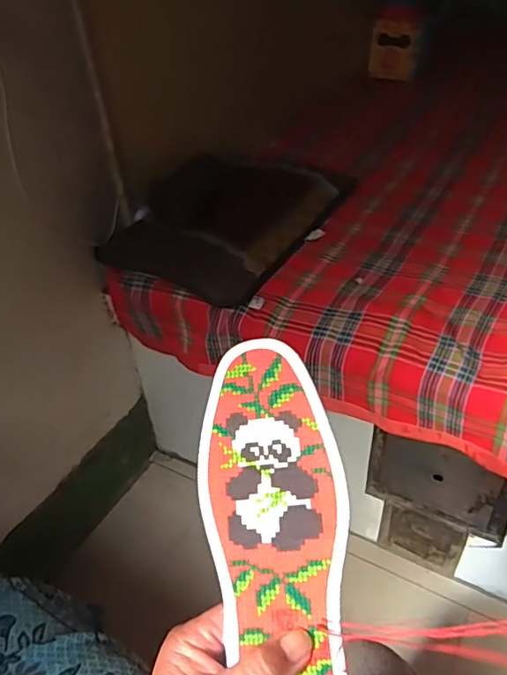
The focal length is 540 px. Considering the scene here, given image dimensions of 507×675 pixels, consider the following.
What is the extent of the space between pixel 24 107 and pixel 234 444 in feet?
2.528

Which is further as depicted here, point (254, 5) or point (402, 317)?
point (254, 5)

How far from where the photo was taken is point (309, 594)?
0.256m

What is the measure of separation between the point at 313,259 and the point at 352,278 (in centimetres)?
9.7

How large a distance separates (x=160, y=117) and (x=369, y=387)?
0.670 m

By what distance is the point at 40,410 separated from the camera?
104.0 cm

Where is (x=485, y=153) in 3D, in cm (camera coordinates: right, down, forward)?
(59.3, -46.4, 141.9)

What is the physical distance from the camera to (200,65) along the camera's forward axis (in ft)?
3.705

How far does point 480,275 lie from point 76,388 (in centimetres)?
82.4

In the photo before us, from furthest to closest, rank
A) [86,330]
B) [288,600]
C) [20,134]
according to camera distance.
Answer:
[86,330] → [20,134] → [288,600]

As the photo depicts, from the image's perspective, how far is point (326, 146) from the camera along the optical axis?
1.526m

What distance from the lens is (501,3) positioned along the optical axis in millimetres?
2409

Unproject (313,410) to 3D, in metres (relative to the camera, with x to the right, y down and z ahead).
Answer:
(0.033, 0.040, 0.287)

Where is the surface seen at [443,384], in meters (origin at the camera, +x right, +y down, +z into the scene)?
(0.280, 0.071, 0.788)

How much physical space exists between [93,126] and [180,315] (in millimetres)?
356

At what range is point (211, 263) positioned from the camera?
99.9 centimetres

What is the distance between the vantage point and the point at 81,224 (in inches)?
39.45

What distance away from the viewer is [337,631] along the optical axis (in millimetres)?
247

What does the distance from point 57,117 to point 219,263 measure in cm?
34.7

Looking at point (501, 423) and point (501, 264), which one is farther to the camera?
point (501, 264)

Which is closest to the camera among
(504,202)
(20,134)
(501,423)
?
(501,423)

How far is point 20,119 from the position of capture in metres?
0.851

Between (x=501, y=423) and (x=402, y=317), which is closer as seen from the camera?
(x=501, y=423)
